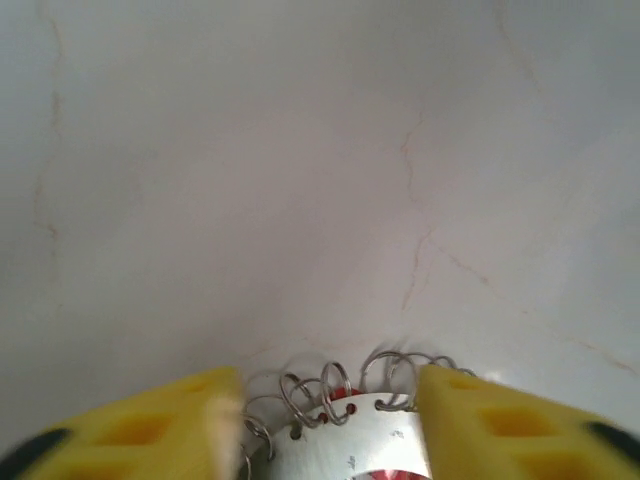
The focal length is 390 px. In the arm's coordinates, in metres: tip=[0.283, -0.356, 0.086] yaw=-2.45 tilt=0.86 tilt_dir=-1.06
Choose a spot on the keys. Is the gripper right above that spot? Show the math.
Keys: at (325, 390)
Going straight down, the gripper lands at: (294, 391)
Gap right in the image: about 0.012 m
Gap up in the image: about 0.000 m
Image right, in the arm's axes = (cos(yaw), sin(yaw)) = (cos(-2.45), sin(-2.45)) = (-0.770, -0.638)
Image up, in the arm's axes = (-sin(yaw), cos(yaw)) = (0.638, -0.770)
Move = gap right * image right + gap up * image up = 0.012 * (-0.770, -0.638) + 0.000 * (0.638, -0.770) = (-0.009, -0.008) m
Goal = tip + move = (0.283, -0.356) + (-0.009, -0.008) = (0.274, -0.364) m
Distance to move = sqrt((-0.009)^2 + (-0.008)^2) = 0.012 m
Lined up (within 0.02 m)? 0.012 < 0.02, so yes
